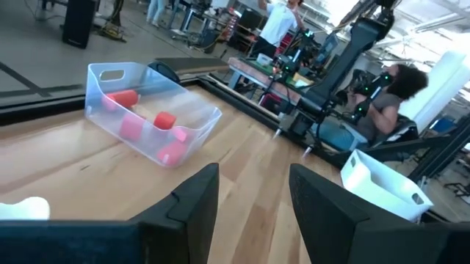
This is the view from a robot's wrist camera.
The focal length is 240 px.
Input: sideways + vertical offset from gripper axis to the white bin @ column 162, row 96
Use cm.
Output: left 16.2cm; down 3.7cm
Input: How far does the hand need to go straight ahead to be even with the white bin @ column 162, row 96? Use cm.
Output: approximately 38.2cm
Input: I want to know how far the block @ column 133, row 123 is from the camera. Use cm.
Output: approximately 34.5cm
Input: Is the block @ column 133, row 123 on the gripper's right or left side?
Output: left
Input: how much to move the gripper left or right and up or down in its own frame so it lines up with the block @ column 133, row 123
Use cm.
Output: left 16.1cm; down 4.8cm
